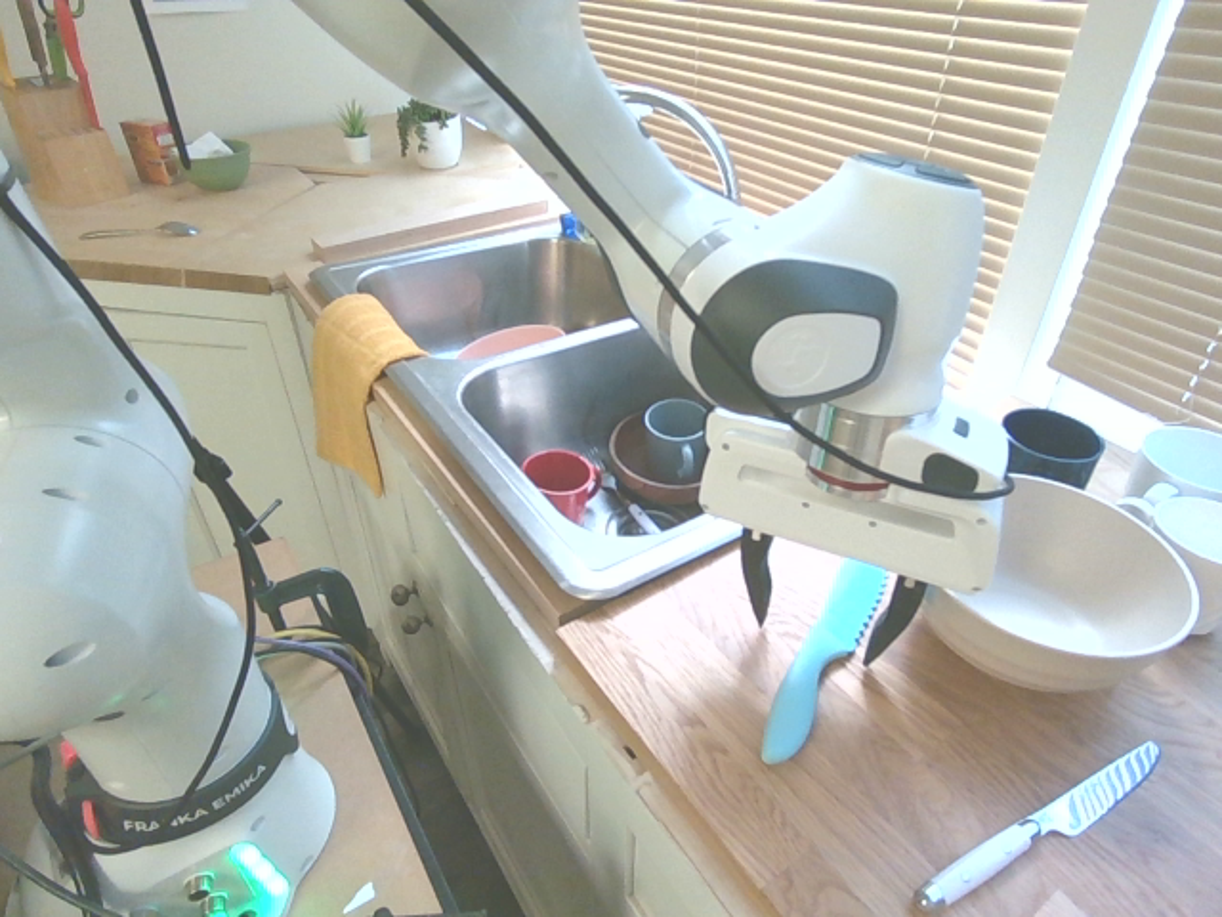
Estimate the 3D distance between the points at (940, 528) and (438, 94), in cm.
37.3
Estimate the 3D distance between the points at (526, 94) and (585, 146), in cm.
5.9
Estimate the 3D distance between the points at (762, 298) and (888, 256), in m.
0.07
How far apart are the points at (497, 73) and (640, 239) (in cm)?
16.2
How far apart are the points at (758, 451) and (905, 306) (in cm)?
14.6
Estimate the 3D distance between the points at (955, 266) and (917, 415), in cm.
8.6
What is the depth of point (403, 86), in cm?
30.2
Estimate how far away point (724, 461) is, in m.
0.53
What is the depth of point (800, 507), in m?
0.51
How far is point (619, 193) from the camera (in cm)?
43.6
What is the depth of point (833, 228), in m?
0.37
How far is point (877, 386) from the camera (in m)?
0.42
